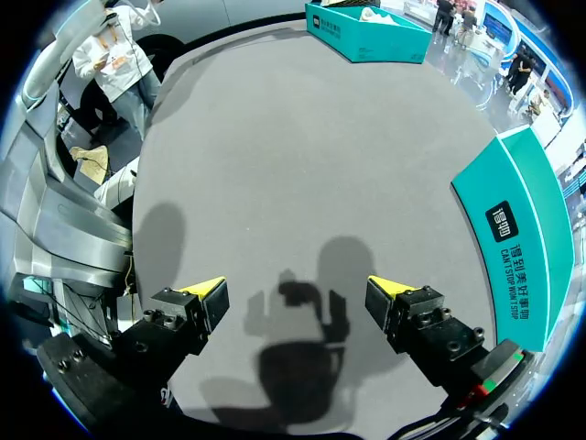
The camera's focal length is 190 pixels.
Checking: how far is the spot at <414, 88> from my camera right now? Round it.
~36 cm.
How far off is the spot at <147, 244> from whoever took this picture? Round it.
~28 cm.
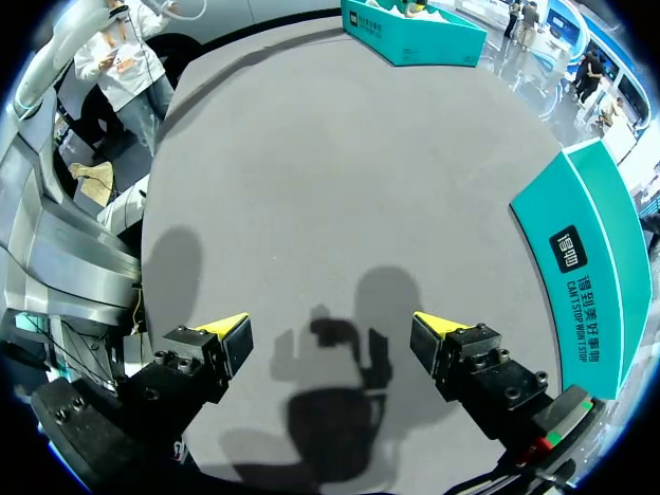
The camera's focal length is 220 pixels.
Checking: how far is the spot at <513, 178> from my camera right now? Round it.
~28 cm.
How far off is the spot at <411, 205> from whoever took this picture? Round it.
~28 cm.
